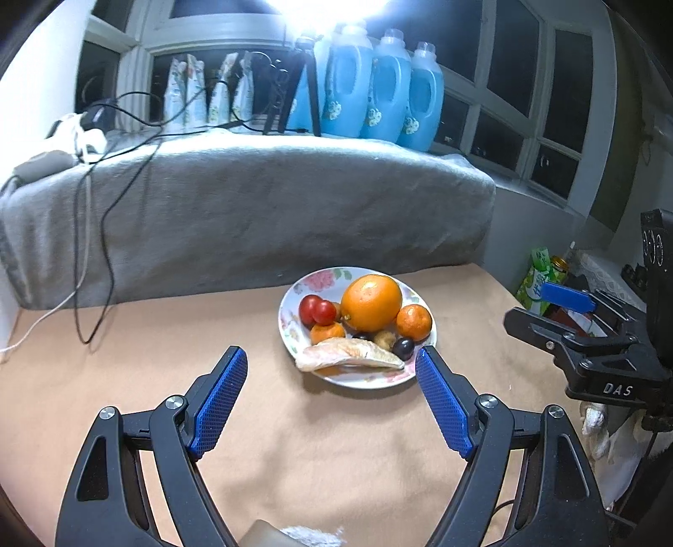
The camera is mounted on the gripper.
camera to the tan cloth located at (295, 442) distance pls 19.1 centimeters
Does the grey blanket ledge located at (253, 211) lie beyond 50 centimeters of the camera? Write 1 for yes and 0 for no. 0
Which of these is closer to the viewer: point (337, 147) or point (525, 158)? point (337, 147)
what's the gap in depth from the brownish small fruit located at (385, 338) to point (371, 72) 14.8 centimeters
